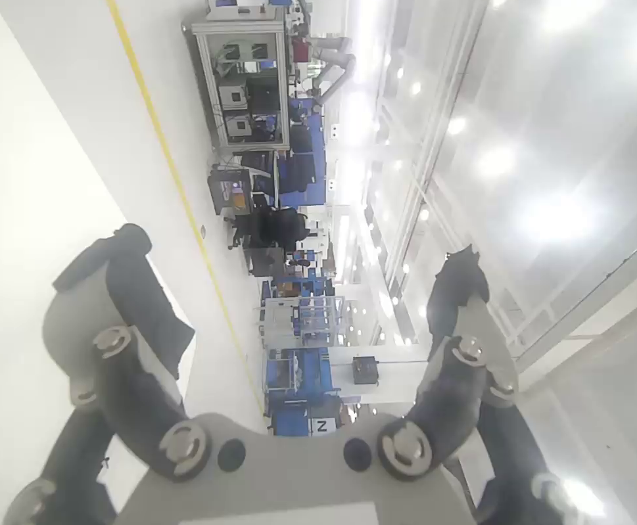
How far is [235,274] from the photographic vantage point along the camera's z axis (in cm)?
420.5

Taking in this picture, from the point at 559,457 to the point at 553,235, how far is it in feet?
10.275

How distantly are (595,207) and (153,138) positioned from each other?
4.447m

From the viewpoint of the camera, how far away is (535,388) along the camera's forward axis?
16.033ft

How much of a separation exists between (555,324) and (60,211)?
508.1 centimetres

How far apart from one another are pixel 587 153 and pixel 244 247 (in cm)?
451.2

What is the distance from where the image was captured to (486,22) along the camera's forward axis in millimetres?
4484

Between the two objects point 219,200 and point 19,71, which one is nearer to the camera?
point 19,71

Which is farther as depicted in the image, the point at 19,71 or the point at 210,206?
the point at 210,206

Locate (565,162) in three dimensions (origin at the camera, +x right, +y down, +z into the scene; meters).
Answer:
(2.913, -1.206, 3.592)

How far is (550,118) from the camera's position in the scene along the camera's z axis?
368.3 centimetres

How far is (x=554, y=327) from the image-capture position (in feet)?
13.323

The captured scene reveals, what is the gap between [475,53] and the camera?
15.415 feet

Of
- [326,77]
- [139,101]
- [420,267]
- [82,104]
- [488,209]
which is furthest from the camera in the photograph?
[420,267]

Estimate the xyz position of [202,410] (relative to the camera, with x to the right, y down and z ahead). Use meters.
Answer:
(-1.084, 1.353, 2.739)

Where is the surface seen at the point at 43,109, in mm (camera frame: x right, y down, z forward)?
(-374, -208, 364)

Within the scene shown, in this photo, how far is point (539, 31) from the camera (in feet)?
12.160

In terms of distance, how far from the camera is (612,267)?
10.941 ft

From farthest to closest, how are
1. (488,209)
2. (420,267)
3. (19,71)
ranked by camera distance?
1. (420,267)
2. (488,209)
3. (19,71)

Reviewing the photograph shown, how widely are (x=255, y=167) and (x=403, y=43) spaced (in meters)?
4.737

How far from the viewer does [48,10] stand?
3.689 feet

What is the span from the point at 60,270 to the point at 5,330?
0.340 ft
